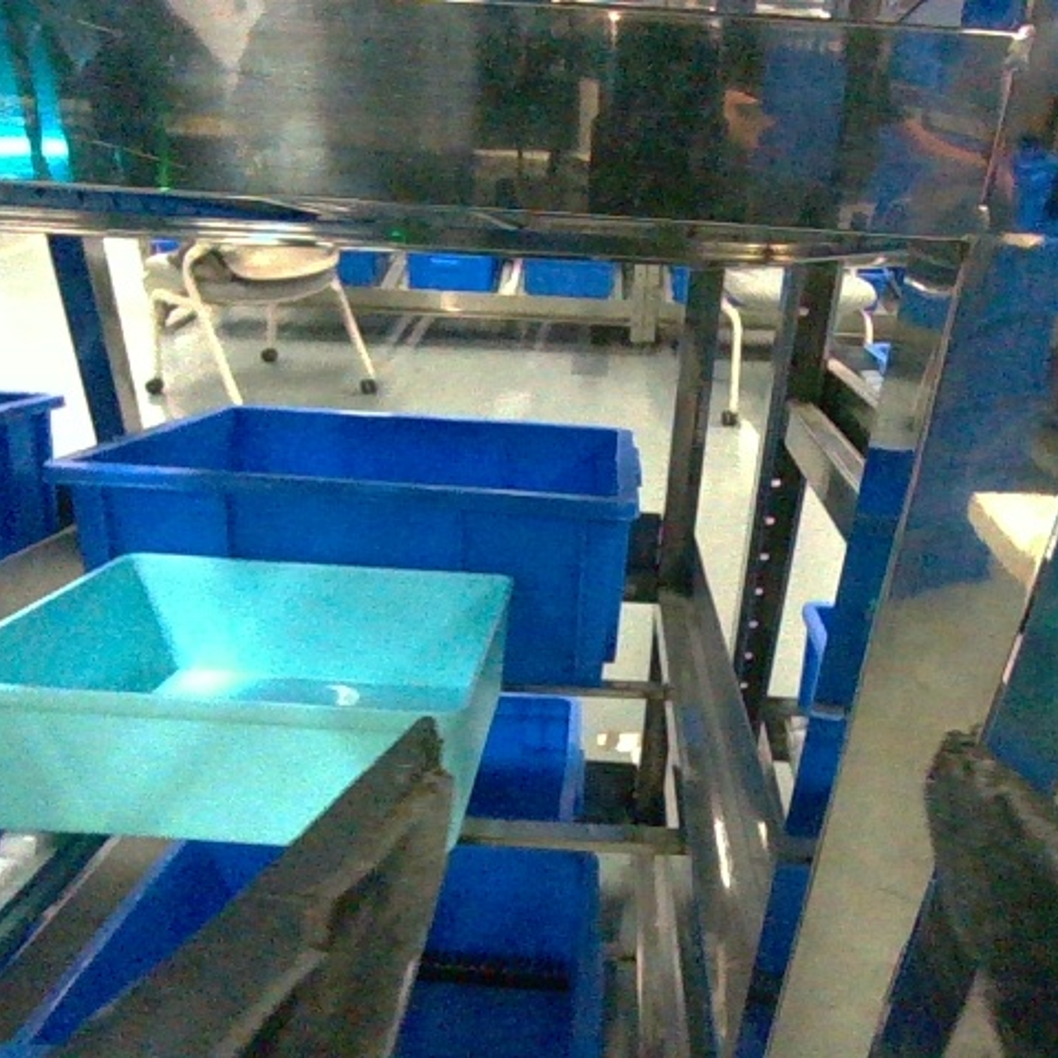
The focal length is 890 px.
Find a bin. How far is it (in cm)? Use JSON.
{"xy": [355, 461], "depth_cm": 101.3}
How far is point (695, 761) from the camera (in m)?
0.627
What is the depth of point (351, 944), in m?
0.072
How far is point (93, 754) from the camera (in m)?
0.505
